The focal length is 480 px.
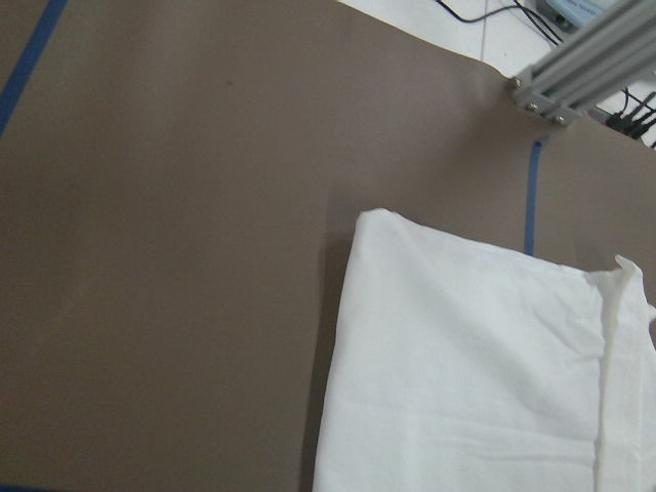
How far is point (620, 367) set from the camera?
404 millimetres

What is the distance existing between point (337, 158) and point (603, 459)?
317mm

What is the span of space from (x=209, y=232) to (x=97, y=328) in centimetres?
8.7

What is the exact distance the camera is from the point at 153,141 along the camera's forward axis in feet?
1.023

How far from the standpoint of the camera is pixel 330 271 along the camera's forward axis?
33.4 centimetres

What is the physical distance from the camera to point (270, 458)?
28.7cm

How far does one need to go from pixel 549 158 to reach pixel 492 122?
68 mm

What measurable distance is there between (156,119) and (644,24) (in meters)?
0.354

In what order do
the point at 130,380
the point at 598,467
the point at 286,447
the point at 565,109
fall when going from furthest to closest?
the point at 565,109 → the point at 598,467 → the point at 286,447 → the point at 130,380

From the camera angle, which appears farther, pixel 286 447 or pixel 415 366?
pixel 415 366

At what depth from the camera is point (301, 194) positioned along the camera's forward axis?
342 mm

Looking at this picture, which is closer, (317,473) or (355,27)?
(317,473)

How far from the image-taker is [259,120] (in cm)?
34.6

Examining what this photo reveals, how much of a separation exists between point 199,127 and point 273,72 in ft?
0.251

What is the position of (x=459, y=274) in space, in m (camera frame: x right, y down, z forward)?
(0.101, 0.019, 0.367)

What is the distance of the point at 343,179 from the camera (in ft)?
1.176

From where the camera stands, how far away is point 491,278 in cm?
37.8

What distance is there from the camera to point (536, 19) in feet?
2.158

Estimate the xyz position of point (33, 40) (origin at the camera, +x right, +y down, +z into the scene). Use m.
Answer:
(-0.187, -0.132, 0.300)

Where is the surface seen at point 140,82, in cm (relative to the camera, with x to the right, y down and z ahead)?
(-12.6, -11.2, 32.0)

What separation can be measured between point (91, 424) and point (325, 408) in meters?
0.135

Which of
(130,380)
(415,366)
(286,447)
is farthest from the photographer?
(415,366)

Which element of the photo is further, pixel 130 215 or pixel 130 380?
pixel 130 215
